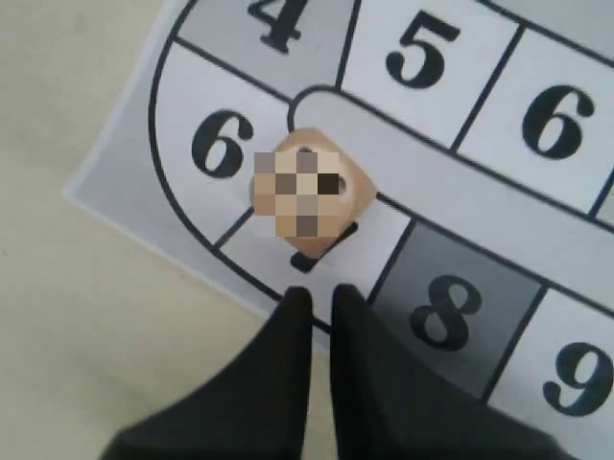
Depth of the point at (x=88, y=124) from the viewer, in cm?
16.8 centimetres
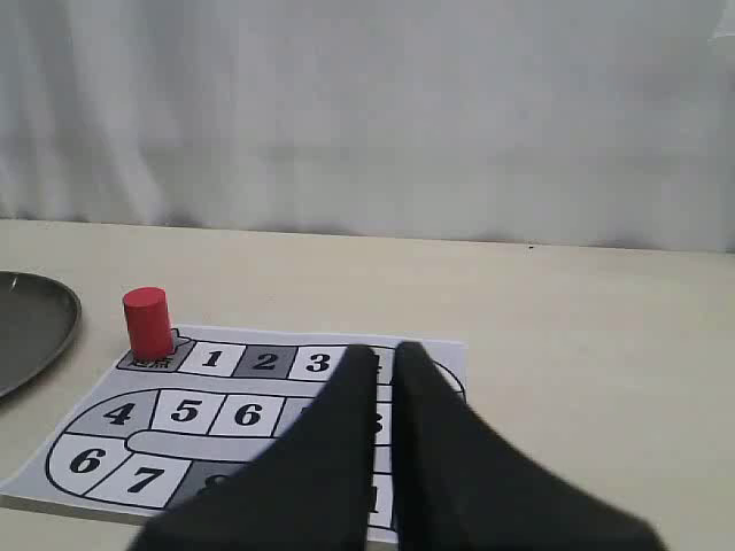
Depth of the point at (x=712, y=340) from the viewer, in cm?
52.8 centimetres
